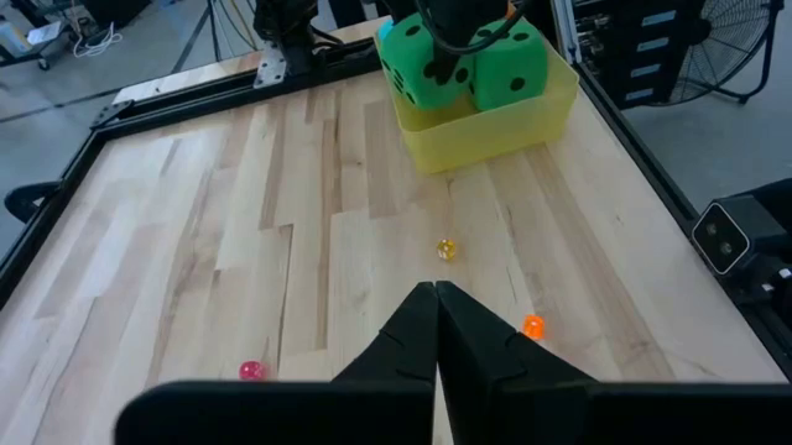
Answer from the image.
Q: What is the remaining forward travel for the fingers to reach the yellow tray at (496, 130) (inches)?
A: 12.9 inches
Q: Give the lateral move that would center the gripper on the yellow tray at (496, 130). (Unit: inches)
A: right: 3.5 inches
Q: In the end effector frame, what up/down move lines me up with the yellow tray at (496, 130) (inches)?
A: up: 0.3 inches
